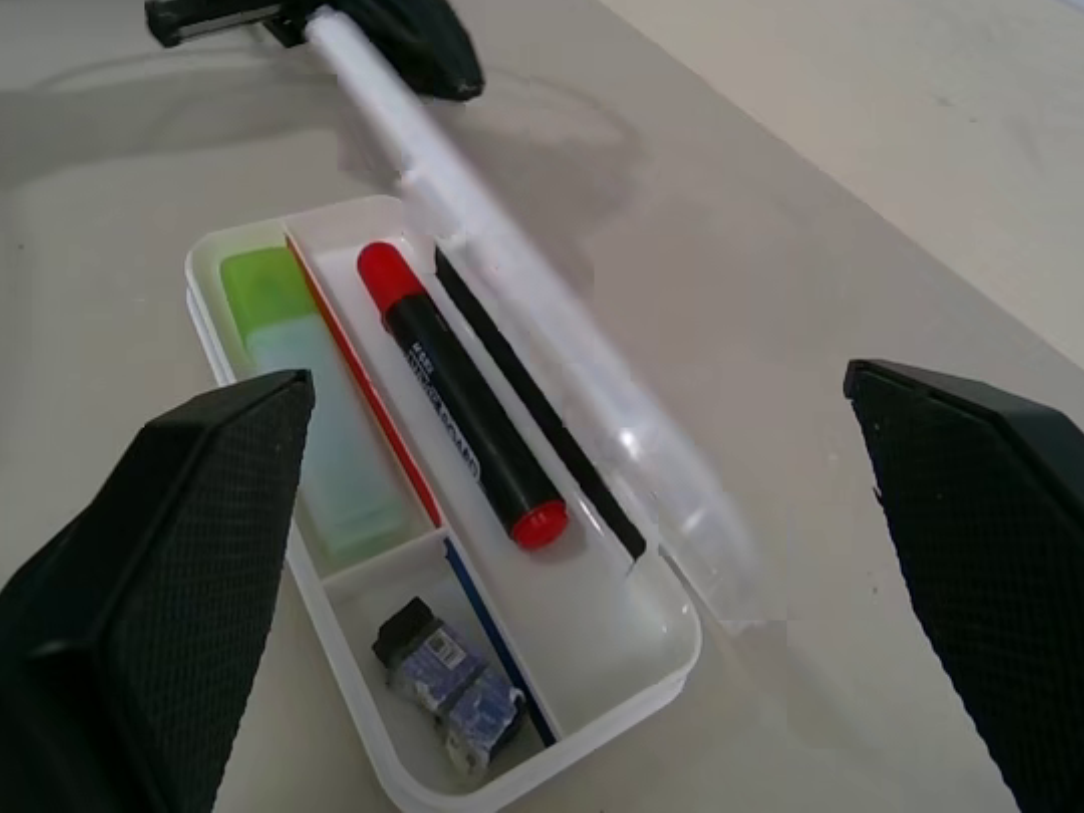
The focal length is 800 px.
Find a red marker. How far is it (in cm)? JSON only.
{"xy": [522, 496], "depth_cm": 22.9}
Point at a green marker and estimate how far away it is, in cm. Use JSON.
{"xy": [350, 486], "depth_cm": 24.5}
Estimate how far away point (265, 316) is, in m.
0.280
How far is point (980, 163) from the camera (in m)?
0.414
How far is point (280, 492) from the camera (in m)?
0.090
